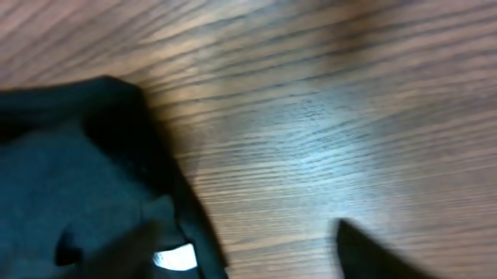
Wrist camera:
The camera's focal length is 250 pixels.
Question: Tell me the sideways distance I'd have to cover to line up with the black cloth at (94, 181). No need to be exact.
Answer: left 9 centimetres

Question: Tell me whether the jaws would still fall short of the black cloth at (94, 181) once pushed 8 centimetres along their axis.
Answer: no

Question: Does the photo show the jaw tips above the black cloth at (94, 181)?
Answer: no

